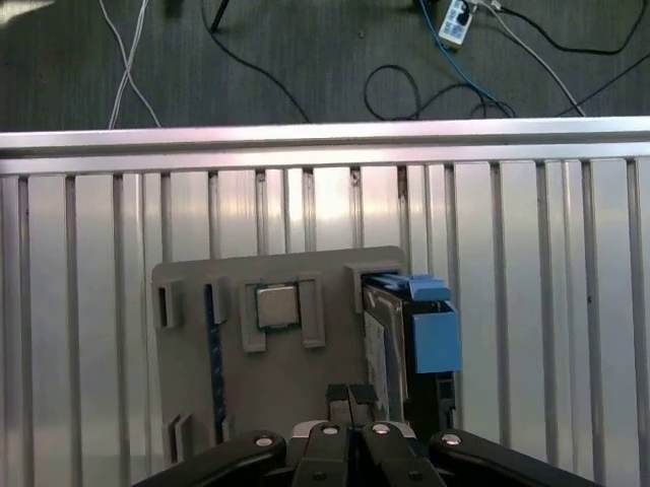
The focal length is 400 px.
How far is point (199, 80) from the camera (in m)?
1.18
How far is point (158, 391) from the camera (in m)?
0.33
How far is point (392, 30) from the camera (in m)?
1.19
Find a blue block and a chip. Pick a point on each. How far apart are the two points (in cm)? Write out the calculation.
Blue block: pixel (435, 340), depth ≈ 17.9 cm
Chip: pixel (276, 304), depth ≈ 31.9 cm
Gap in the image plane ≈ 8.6 cm
Depth gap = 31.9 - 17.9 = 14.0 cm
Straight-line distance = √(gap in the image plane² + depth gap²) = √(8.6² + 14.0²) = 16.4 cm
